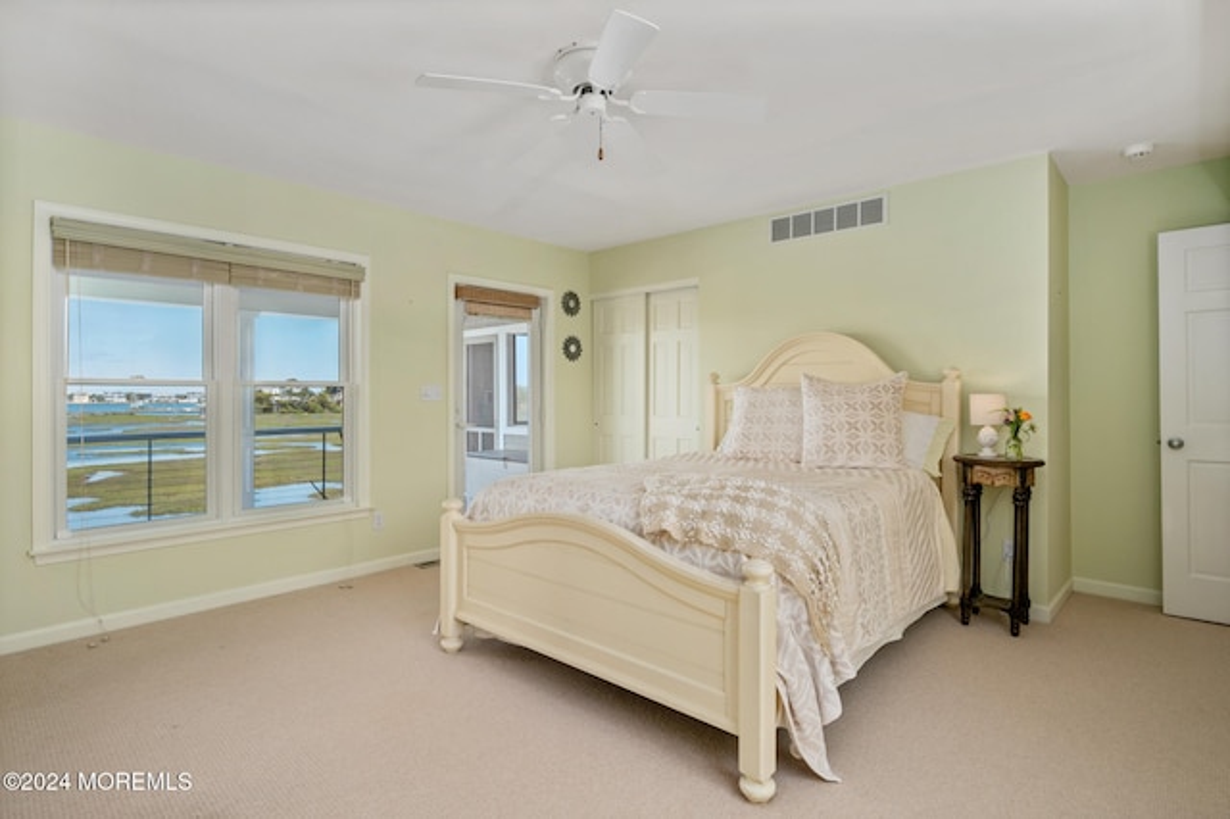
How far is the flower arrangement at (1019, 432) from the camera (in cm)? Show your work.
Endpoints: (1016, 407), (1021, 458)
Real size ≈ 27.1 cm
Size in the image = √((1021 - 1016)² + (458 - 407)²) = 51 px
Focal length ≈ 620 px
Distance = focal length · real size / size in the image = 620 · 27.1 / 51 = 329.5 cm
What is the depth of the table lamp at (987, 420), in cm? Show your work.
Endpoints: (988, 393), (988, 456)
Real size ≈ 33.3 cm
Size in the image = 456 - 393 = 63 px
Distance = focal length · real size / size in the image = 620 · 33.3 / 63 = 327.7 cm
